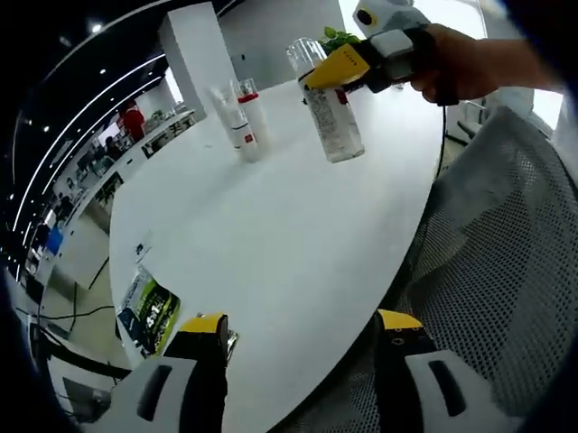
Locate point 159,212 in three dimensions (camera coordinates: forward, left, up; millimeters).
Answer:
(346, 311, 36)

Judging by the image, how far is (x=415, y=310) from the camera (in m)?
0.145

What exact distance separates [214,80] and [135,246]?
2.728 metres

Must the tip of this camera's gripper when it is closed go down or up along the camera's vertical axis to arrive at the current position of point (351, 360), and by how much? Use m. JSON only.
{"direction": "down", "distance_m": 0.066}

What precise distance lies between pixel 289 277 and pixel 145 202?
481 mm

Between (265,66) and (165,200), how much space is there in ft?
10.329

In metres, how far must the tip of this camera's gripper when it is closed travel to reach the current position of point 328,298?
0.060

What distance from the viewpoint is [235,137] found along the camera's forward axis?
0.327 m

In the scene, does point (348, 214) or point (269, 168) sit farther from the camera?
point (269, 168)

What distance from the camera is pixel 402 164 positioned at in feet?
0.887

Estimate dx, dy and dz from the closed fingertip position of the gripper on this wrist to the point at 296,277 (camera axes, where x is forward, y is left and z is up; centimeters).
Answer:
(6.9, -0.1, 0.0)

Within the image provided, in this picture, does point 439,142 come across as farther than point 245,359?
Yes

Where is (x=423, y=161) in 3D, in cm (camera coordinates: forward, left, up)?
(26.7, -21.9, 11.6)

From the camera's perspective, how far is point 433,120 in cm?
37.4

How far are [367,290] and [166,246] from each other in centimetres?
30.9

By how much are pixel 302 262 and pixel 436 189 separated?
0.222 meters

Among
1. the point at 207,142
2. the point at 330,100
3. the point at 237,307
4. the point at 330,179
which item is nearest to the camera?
the point at 330,100

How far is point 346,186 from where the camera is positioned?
262 millimetres

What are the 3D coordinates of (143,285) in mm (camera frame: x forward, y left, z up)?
(223, 251, -93)

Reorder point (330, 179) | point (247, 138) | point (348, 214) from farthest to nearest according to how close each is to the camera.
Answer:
1. point (247, 138)
2. point (330, 179)
3. point (348, 214)

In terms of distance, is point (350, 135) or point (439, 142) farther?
point (439, 142)

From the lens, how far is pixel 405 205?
0.220 metres

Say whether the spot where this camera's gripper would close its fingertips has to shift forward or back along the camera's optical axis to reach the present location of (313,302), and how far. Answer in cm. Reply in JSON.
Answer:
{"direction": "forward", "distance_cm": 4.9}

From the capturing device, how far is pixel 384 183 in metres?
0.251

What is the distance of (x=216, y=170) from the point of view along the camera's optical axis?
0.386m

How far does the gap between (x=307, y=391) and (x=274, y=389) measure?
3.0 centimetres

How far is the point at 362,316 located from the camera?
15.4 cm
